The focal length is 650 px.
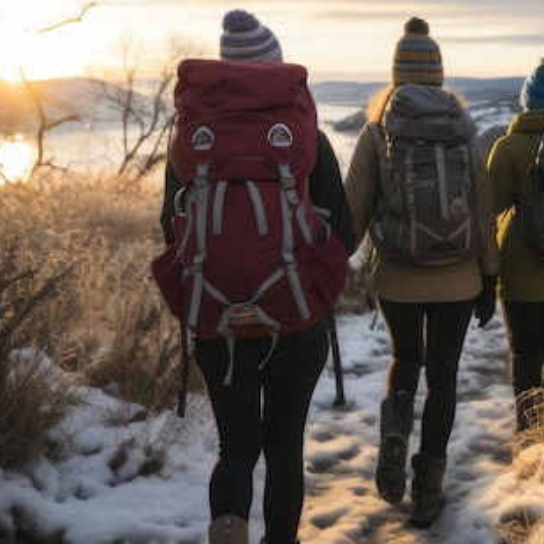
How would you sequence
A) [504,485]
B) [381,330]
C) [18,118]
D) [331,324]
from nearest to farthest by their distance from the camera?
[331,324], [504,485], [381,330], [18,118]

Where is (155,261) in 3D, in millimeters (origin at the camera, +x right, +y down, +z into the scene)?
(-365, -43, 2192)

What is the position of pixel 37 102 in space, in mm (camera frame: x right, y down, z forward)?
(-5664, -4206, 16606)

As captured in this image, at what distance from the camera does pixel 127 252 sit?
6.49 meters

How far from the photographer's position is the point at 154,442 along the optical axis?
3.75 meters

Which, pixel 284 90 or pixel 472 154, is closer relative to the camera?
pixel 284 90

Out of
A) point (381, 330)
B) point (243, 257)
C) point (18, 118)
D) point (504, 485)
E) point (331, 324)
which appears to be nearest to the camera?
point (243, 257)

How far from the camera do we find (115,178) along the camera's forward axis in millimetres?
11305

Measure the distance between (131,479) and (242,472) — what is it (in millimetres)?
1401

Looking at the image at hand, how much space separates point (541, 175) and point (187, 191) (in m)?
1.79

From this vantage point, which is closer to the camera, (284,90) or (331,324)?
(284,90)

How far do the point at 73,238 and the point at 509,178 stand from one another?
5261mm

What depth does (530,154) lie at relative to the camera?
308 centimetres

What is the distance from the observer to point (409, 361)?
10.2 ft

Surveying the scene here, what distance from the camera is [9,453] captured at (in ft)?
10.6

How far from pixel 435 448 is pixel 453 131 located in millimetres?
1497

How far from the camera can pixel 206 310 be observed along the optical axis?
6.66 ft

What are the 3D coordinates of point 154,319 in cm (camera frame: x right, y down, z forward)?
(-71, 28, 426)

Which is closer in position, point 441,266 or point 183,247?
point 183,247

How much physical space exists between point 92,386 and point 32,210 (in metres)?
4.50

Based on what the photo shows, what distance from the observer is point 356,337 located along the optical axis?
6.32 metres

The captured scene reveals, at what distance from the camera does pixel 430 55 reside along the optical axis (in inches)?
113

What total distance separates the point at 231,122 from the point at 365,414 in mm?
3063
